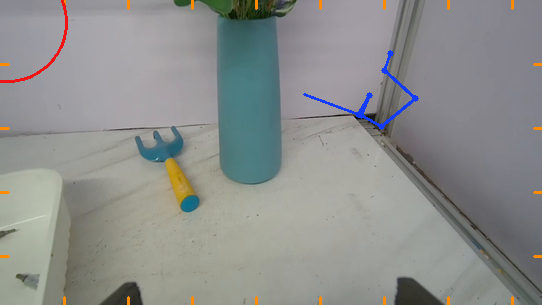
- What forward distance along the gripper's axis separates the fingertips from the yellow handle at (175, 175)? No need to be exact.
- Along the gripper's pointing direction, the yellow handle at (175, 175) lies ahead of the fingertips by 10 in.
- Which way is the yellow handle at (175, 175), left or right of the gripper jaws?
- The lateral correction needed for the yellow handle at (175, 175) is to the left.
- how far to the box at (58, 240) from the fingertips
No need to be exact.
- Distance from the fingertips to the box at (58, 240): 10 in.
